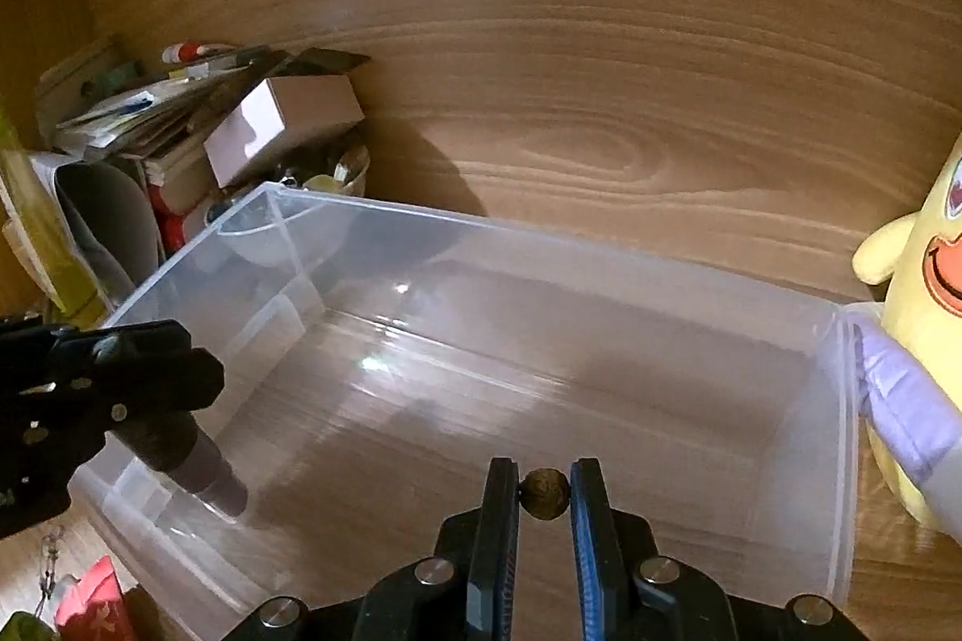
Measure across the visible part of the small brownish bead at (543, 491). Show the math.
True size ≈ 1.4 cm
Edges: (543, 467), (543, 520)
Apparent size = 520 − 467 = 53 px
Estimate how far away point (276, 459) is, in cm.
19.4
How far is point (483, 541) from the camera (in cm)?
8.2
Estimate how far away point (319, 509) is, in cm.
17.8
